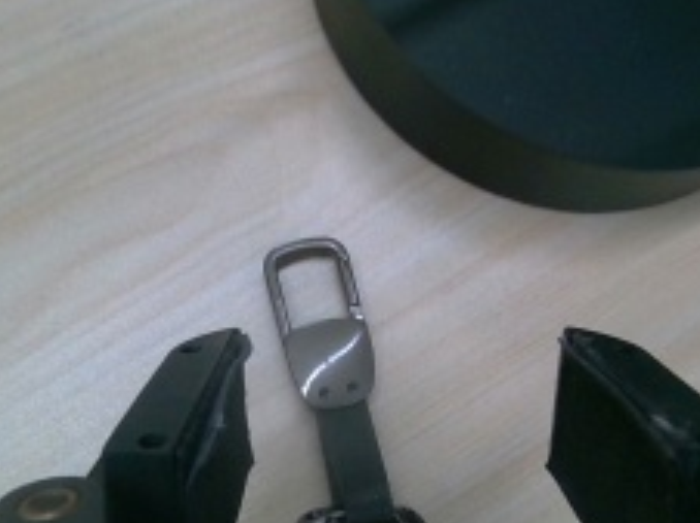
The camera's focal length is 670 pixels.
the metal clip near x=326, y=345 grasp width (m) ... 0.02
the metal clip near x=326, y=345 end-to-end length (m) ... 0.04
